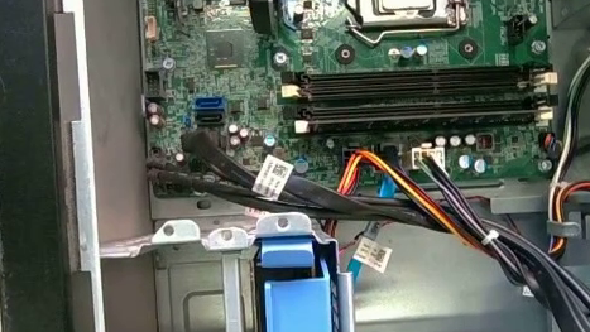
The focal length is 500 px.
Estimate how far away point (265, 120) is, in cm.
29.9
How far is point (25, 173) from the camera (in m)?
0.14
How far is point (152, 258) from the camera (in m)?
0.31
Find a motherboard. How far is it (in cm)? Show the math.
Position in the image: (313, 32)
Edges: (143, 45), (547, 45)
Size in pixels = 547 - 143 = 404 px
Real size ~ 24.5 cm
Distance = focal length * real size / size in pixels = 500 * 24.5 / 404 = 30.3 cm
